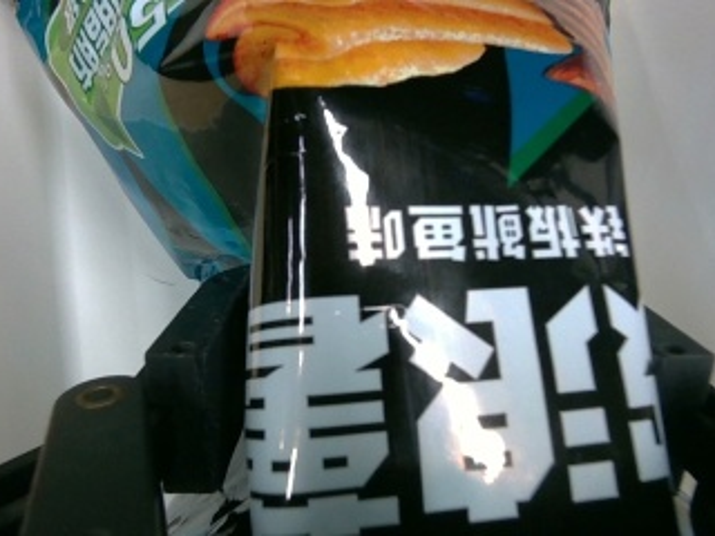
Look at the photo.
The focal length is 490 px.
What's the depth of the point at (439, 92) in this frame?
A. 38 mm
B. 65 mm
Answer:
B
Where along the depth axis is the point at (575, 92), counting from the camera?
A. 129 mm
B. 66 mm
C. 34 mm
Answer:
B
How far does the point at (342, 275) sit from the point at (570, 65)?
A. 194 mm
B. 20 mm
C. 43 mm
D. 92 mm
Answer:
C
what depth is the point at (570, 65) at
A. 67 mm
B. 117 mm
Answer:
A
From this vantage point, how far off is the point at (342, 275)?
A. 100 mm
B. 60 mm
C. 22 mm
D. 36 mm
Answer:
B
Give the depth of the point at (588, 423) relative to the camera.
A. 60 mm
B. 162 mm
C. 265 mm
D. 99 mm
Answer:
A
